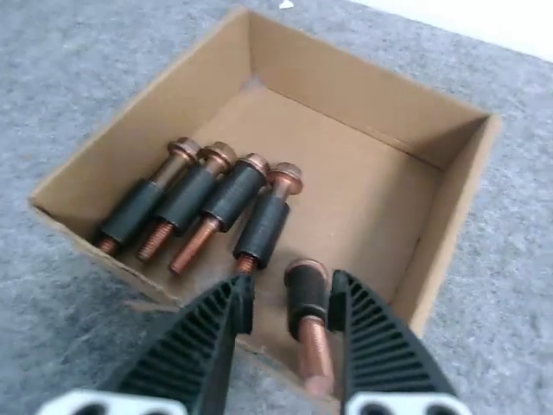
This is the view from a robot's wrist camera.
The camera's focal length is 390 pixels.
Input: How wide is the dark metal cylindrical sleeve at pixel (260,235), for grasping purposes, in inches?
Output: roughly 0.7 in
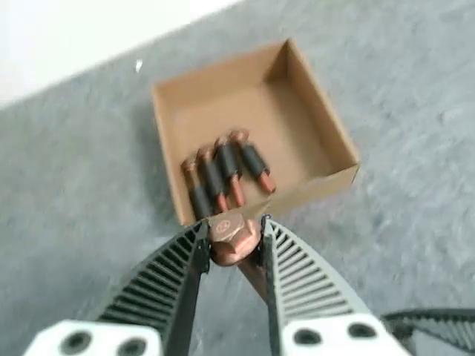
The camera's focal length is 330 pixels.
Input: How wide is the copper bolt at pixel (234,236), for grasping purposes, in inches?
Output: roughly 0.7 in
